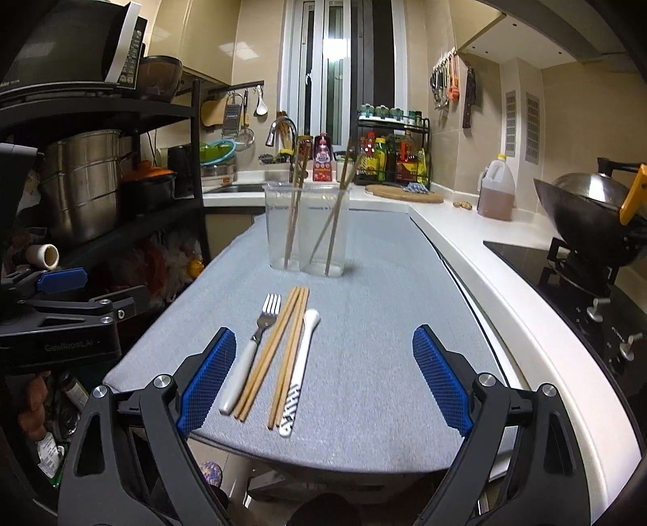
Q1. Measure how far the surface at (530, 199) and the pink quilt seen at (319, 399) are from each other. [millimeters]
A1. I don't see any pink quilt in this image.

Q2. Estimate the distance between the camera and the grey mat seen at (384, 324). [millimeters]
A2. 320 mm

